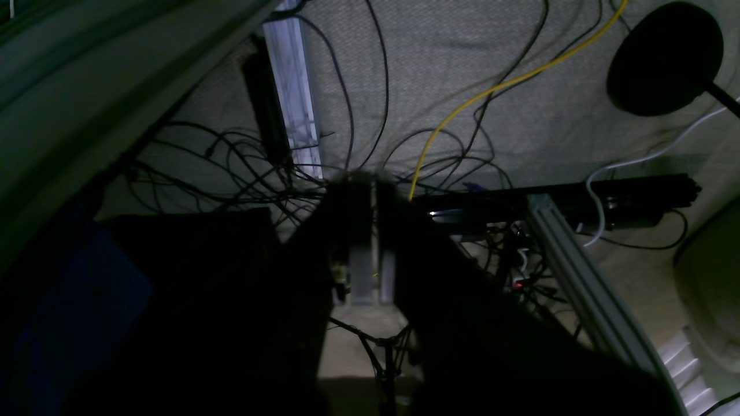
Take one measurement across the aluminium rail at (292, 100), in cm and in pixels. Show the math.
Physical size ≈ 6.4 cm
Edges: (279, 104), (314, 96)
Apparent size = √((314 − 279)² + (104 − 96)²) = 36 px
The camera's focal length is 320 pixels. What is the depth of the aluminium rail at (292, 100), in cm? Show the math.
Depth = focal length × physical size ÷ apparent size = 320 × 6.4 ÷ 36 = 56.9 cm
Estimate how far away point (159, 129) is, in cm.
61.9
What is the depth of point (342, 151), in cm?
66.9
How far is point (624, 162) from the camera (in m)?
0.708
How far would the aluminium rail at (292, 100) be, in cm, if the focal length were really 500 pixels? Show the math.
Depth = focal length × physical size ÷ apparent size = 500 × 6.4 ÷ 36 = 88.9 cm
